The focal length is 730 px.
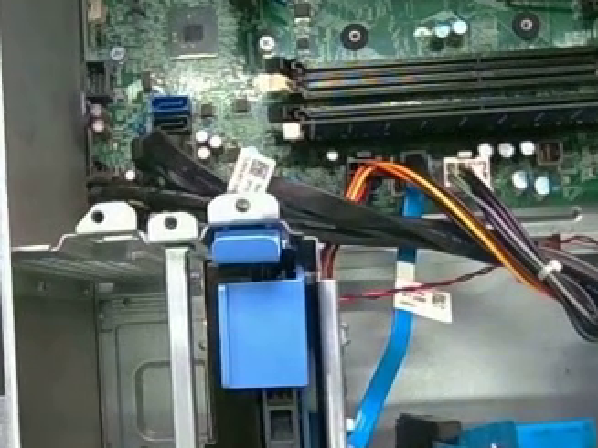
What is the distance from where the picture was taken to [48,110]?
256 mm

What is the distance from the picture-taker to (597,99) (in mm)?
313

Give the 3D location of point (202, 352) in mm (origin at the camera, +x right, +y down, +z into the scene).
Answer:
(-24, 32, 180)

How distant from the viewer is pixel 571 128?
324 mm

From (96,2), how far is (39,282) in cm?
14.5

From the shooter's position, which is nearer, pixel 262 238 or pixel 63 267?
pixel 262 238

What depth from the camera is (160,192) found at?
0.269 meters

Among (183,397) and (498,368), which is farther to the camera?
(498,368)

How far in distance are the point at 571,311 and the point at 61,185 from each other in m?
0.188

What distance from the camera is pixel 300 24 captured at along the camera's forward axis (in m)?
0.331

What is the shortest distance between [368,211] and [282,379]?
0.322 feet

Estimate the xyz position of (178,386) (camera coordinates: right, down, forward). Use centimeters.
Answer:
(-3.0, 4.0, 17.7)

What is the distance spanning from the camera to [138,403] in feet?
1.060

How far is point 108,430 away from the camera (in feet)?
1.053

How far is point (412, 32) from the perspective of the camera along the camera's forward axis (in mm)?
331

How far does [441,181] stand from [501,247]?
4.6cm

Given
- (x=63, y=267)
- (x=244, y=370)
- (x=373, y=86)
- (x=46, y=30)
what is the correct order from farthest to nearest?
(x=373, y=86), (x=46, y=30), (x=63, y=267), (x=244, y=370)

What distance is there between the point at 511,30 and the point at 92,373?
23.7cm

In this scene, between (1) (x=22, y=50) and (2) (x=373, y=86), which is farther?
(2) (x=373, y=86)

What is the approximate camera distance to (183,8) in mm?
331

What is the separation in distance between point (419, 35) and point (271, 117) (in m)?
0.077

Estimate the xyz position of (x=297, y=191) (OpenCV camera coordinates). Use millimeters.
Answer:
(-1, -11, 254)

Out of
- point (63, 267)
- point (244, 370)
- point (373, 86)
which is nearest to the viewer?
point (244, 370)
